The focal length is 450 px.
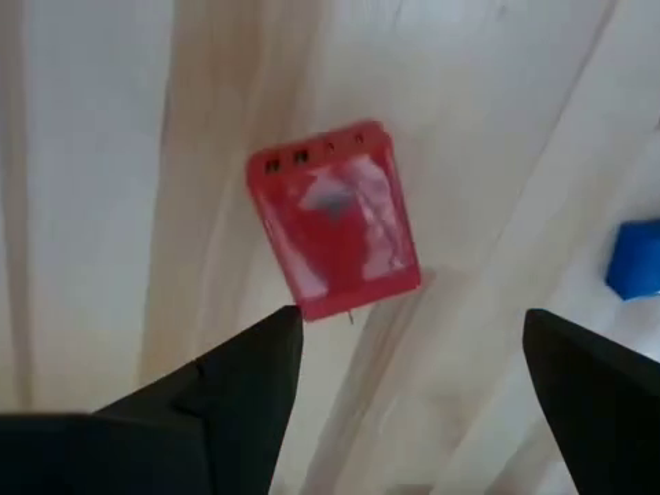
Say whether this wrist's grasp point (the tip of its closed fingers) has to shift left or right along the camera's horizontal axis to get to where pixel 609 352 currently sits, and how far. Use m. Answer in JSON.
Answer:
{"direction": "right", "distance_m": 0.029}

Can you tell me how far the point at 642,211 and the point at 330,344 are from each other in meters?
0.154

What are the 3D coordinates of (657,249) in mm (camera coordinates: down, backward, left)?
(1, -180, -143)

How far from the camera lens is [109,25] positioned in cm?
13.0

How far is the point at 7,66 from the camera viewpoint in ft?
0.436

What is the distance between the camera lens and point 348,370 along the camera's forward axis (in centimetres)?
21.5

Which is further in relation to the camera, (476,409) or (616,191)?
(476,409)

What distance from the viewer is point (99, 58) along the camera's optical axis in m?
0.134

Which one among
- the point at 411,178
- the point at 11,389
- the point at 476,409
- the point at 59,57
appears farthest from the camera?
the point at 476,409

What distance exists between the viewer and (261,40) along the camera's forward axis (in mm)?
136

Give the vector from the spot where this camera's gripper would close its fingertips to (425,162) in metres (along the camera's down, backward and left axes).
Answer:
(-0.050, -0.056, -0.014)

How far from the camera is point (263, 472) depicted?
83 mm

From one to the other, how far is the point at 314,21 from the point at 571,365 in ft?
0.383

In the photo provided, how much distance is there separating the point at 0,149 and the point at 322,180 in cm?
9.8

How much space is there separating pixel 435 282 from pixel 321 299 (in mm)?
64

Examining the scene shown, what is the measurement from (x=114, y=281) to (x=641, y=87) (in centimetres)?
21.1

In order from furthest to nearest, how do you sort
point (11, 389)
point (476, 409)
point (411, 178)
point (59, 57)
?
point (476, 409)
point (11, 389)
point (411, 178)
point (59, 57)

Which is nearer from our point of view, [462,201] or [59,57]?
[59,57]

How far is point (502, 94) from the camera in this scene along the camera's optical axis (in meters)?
0.153

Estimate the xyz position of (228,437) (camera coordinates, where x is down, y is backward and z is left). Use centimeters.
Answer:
(2.8, -6.7, 1.5)

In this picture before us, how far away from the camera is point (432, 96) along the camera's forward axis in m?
0.151

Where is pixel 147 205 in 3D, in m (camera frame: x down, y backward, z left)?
(-0.014, -0.159, 0.062)

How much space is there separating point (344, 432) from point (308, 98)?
176 mm

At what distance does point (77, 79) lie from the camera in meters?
0.136

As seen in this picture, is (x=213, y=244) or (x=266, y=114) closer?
(x=266, y=114)

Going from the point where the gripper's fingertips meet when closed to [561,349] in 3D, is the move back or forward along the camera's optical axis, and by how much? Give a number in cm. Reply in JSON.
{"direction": "back", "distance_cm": 2.4}

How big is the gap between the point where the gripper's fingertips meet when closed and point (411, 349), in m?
0.112
